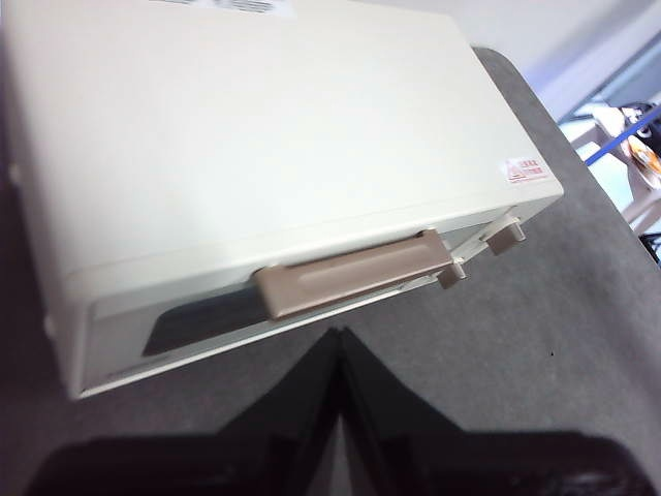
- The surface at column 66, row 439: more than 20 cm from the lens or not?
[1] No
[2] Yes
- 2
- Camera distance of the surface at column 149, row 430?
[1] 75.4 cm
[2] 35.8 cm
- 2
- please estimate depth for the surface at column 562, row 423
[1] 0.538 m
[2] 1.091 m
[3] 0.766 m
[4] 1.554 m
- 1
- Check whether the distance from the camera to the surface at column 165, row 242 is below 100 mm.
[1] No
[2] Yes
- 1
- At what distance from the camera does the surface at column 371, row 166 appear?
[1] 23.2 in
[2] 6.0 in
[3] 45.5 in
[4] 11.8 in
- 4
